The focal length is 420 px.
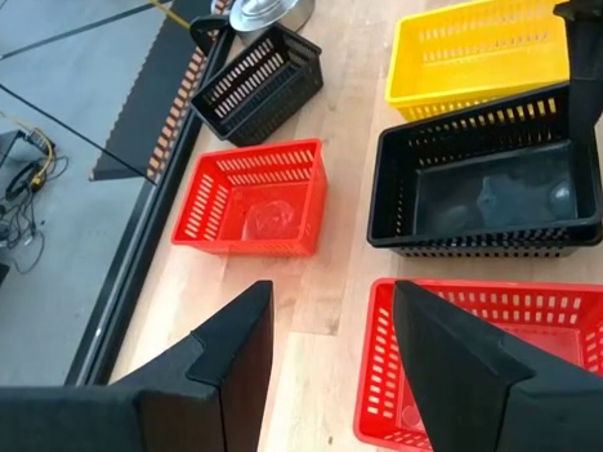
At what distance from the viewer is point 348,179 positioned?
44.0 cm

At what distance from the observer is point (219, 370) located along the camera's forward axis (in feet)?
0.20

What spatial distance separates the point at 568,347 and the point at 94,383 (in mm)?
435

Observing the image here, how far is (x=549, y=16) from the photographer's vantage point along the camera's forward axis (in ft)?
1.25

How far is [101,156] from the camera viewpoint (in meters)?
2.29

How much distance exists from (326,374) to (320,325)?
1.70 inches

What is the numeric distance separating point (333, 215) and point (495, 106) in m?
0.18

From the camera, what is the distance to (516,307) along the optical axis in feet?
0.94

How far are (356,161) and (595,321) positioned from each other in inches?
10.14

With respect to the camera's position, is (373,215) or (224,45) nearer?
(373,215)

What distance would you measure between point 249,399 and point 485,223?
32.3cm

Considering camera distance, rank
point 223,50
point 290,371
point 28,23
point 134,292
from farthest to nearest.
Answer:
point 28,23, point 223,50, point 134,292, point 290,371

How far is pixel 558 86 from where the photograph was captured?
31.2 centimetres

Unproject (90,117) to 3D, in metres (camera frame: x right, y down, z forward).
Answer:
(-1.281, -0.657, 2.505)

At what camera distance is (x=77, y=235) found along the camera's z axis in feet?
6.74

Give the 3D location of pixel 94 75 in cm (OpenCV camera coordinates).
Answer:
(-138.9, -101.2, 276.7)

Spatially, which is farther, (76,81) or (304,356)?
(76,81)

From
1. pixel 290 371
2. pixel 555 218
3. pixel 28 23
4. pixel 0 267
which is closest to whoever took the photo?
pixel 555 218

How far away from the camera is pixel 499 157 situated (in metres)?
0.37

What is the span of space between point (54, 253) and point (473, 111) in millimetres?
2227

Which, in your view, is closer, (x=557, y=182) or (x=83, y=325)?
(x=557, y=182)

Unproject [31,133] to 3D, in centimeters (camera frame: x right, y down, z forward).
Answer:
(-176.2, -60.5, 267.5)

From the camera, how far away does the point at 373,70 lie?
50.0 centimetres
